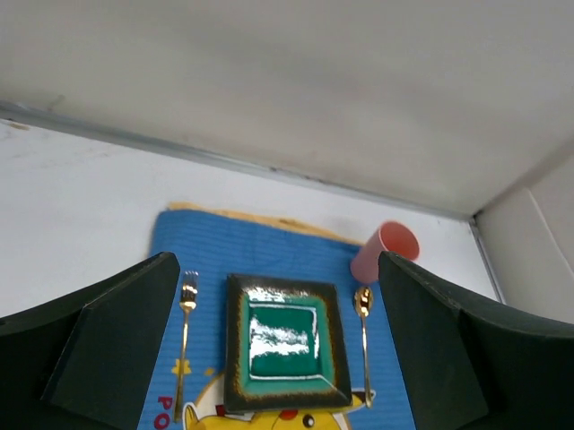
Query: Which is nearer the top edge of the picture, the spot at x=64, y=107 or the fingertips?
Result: The spot at x=64, y=107
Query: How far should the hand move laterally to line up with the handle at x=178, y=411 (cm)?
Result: Left by 14.5 centimeters
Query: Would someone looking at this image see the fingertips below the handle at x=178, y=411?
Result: No
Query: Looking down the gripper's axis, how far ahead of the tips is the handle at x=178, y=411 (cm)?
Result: 1.4 centimeters
